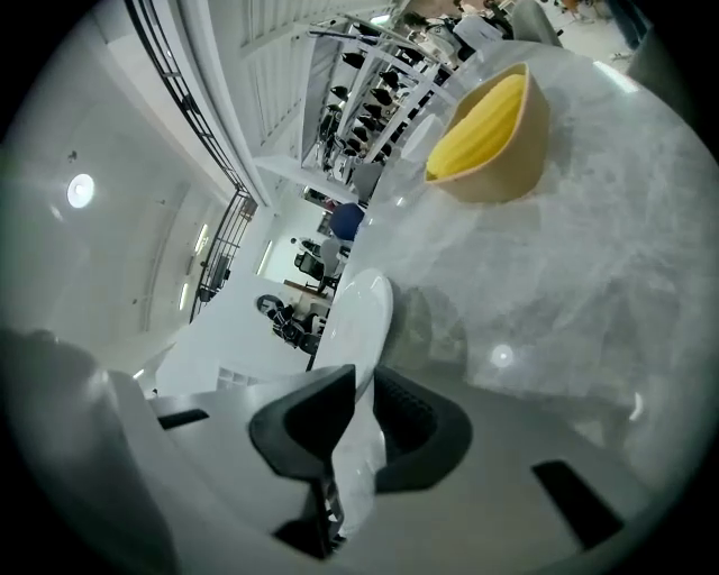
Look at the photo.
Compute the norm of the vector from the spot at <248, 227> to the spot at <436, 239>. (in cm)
I'd say 503.4 centimeters.

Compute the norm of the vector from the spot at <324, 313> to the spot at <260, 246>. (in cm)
I'd say 275.8 centimeters.

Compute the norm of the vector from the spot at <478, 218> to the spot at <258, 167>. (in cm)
I'd say 336.1 centimeters.

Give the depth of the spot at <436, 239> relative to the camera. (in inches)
Somewhere near 7.1 inches.

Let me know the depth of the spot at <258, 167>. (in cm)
That's 224.0 centimeters.

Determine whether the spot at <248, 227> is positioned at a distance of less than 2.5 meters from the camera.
Nope

